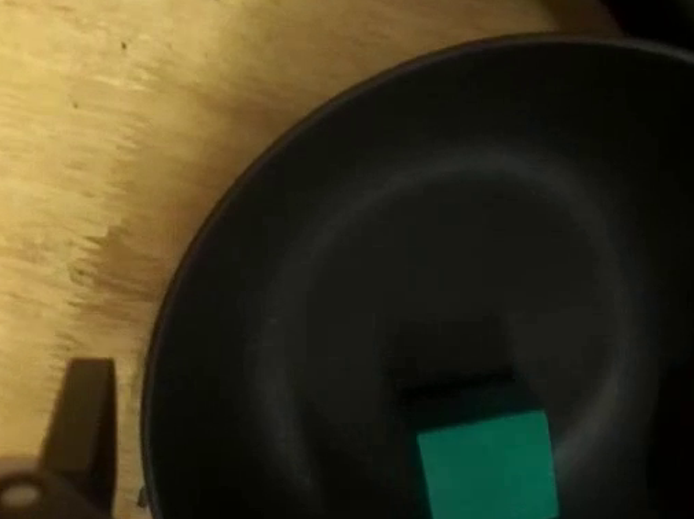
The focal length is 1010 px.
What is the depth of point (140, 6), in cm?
26.5
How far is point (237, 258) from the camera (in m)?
0.25
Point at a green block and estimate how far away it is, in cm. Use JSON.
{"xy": [487, 455], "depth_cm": 25.5}
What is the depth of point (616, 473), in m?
0.28
